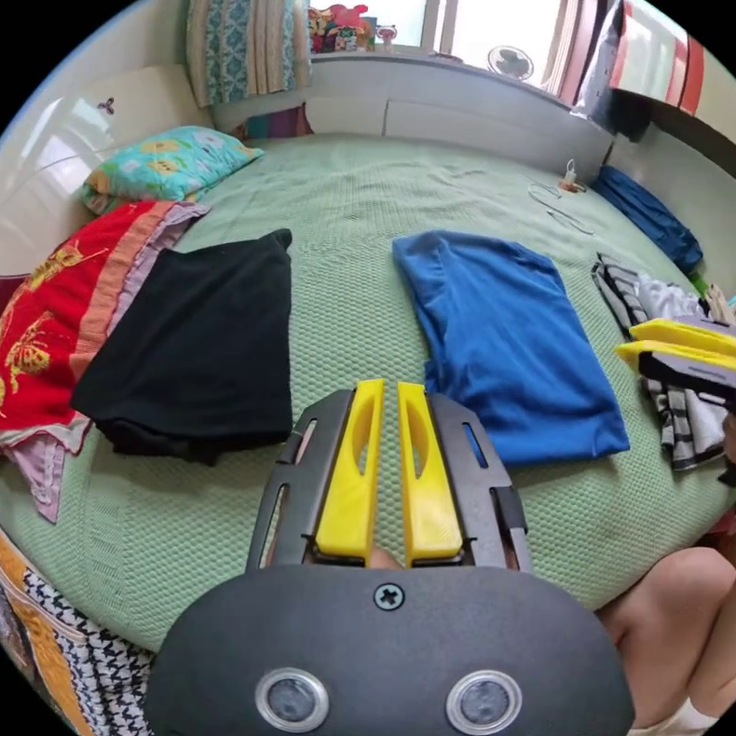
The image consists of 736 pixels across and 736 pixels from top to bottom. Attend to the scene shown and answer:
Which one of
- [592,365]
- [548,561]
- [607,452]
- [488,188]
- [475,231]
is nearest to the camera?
[548,561]

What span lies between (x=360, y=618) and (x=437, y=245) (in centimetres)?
41.2

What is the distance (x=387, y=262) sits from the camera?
397mm

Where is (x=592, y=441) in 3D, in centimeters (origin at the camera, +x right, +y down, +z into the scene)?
(28.2, 8.4, 24.3)

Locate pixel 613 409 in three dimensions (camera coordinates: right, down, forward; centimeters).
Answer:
(33.3, 4.6, 25.4)

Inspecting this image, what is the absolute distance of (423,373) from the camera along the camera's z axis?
28.8 cm

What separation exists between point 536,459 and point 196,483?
1.218 ft

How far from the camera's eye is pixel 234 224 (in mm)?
518

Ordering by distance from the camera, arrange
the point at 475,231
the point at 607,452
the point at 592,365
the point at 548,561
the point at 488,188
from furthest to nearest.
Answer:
the point at 488,188
the point at 475,231
the point at 592,365
the point at 607,452
the point at 548,561

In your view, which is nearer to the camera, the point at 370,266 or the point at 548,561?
the point at 548,561

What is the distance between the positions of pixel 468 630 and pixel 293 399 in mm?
256

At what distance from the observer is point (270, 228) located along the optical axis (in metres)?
0.495

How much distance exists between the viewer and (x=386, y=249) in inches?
16.49

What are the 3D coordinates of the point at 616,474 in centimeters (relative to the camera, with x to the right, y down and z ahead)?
(31.6, 12.7, 21.9)

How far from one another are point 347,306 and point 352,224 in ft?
0.781

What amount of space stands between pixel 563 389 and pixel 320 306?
0.336m

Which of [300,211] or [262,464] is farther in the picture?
[300,211]

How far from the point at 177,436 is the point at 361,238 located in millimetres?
403

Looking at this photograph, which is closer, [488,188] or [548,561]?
[548,561]

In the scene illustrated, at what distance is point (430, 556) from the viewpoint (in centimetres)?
5.7

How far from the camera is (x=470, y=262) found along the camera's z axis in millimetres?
365

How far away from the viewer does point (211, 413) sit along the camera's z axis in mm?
228

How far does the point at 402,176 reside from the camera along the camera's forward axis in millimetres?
678
